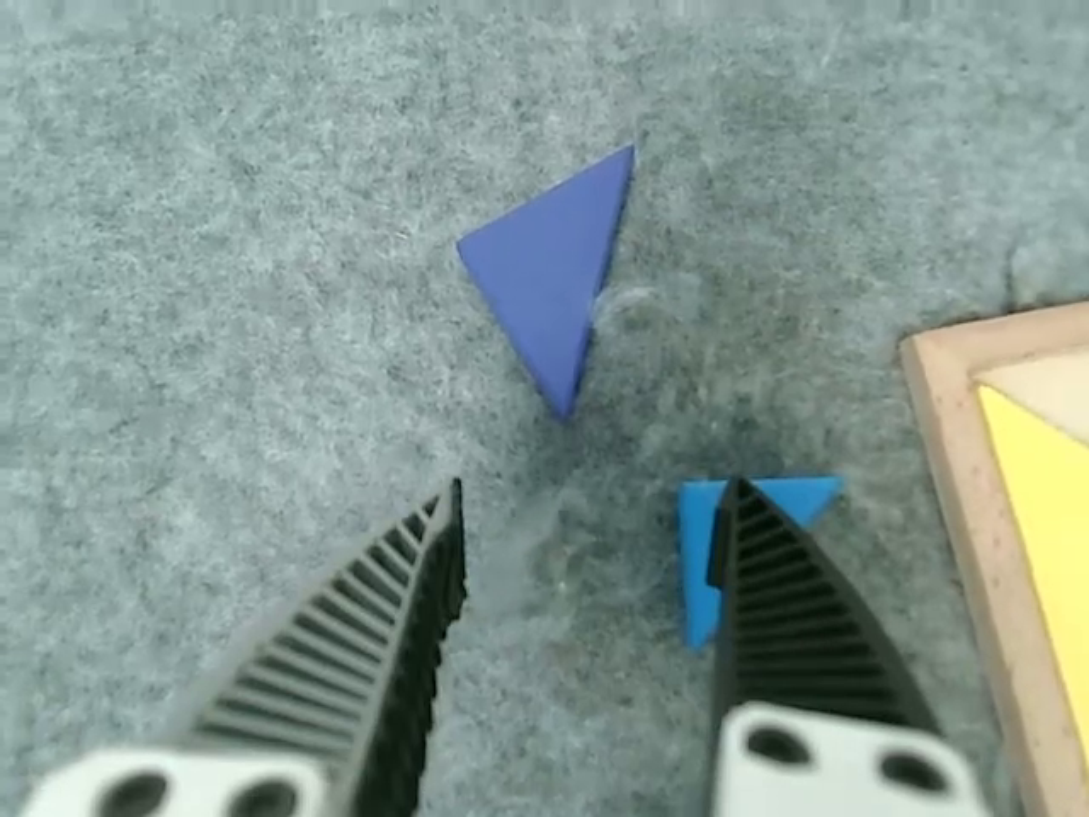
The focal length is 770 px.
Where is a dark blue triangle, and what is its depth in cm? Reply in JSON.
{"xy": [538, 262], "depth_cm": 17.4}
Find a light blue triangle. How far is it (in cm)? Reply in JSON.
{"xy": [803, 497], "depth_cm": 16.0}
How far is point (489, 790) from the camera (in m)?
0.161
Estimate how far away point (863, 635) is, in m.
0.088
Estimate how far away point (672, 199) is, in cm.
18.5
